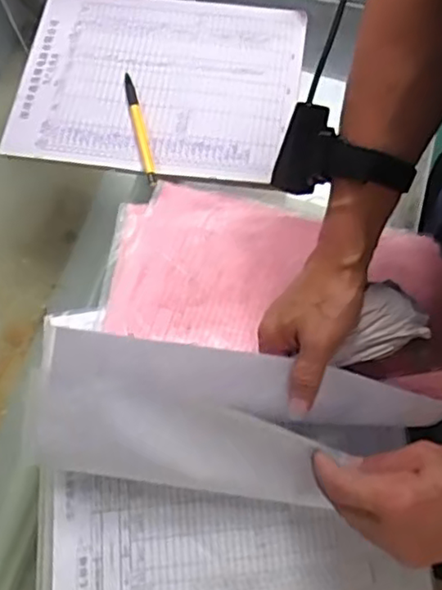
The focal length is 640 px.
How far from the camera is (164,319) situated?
582 mm

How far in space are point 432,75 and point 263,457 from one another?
308 millimetres

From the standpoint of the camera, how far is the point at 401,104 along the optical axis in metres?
0.425

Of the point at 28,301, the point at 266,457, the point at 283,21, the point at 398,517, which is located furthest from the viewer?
the point at 28,301

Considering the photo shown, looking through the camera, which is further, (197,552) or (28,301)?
(28,301)

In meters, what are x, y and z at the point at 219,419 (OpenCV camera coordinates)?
(0.000, 0.092, 0.486)

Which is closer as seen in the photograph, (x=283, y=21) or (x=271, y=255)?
(x=271, y=255)

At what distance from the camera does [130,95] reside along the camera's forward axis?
0.660 m

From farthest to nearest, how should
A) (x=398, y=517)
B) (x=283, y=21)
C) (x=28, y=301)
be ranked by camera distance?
(x=28, y=301) > (x=283, y=21) > (x=398, y=517)

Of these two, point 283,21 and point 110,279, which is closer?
point 110,279

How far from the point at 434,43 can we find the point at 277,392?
0.891ft

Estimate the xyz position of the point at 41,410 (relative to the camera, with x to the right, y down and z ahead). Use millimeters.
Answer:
(-129, 82, 474)

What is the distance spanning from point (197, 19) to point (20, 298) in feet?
1.344

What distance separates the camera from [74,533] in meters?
0.535

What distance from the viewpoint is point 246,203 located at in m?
0.610

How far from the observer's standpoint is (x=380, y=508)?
0.426 m

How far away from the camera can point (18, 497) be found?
0.714 metres

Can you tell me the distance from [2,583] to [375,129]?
23.29 inches

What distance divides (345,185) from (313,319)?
9.9cm

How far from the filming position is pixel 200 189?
0.621 metres

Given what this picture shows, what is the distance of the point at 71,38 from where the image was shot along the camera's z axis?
68.5cm

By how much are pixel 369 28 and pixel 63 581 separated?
18.65 inches

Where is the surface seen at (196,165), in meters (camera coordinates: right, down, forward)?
(-0.025, -0.129, 0.631)
